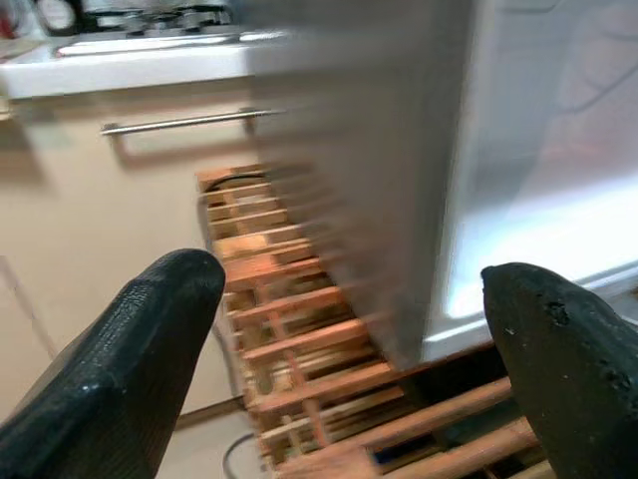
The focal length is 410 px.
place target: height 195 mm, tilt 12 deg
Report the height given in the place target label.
The height given is 195 mm.
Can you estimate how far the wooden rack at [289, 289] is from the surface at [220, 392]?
Approx. 56.3cm
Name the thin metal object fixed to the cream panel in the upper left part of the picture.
It is a metal bar handle.
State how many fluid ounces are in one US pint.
There are 16 US fluid ounces in one US pint.
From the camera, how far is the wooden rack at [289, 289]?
Approx. 39.4cm
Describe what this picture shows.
Two dark gripper fingers are in front of a slatted wooden rack and a large shiny metal panel, with a cream cabinet and a stovetop behind them.
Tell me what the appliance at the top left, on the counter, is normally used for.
It is a stovetop, which is normally used for cooking food.
